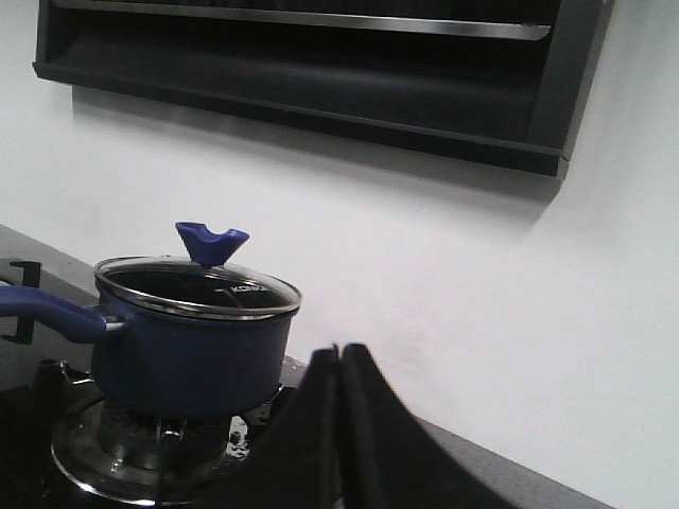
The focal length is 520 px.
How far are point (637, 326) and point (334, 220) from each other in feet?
1.181

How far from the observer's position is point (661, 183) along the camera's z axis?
49.6cm

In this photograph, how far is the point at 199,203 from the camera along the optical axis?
0.800 meters

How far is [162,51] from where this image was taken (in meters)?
0.777

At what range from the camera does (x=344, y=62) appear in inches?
24.30

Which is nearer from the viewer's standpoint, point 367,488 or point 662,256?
point 367,488

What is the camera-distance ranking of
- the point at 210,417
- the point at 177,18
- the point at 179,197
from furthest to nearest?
the point at 179,197 > the point at 177,18 > the point at 210,417

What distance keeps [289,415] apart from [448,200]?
1.771 feet

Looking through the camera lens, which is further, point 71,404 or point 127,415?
point 71,404

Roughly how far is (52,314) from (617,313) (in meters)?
0.493

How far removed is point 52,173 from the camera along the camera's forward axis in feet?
3.220

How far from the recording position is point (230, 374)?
39.1cm

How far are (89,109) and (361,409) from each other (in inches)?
38.85

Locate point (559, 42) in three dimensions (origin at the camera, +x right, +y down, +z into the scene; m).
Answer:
(0.194, -0.180, 0.470)

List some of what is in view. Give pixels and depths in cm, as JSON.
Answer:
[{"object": "pot", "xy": [191, 345], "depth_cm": 37.3}, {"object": "dark range hood", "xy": [318, 74], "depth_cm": 63.6}]

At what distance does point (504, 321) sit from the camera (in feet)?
1.880

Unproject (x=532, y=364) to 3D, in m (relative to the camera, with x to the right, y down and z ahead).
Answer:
(0.202, 0.129, 0.560)

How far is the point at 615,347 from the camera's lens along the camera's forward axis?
1.707 feet
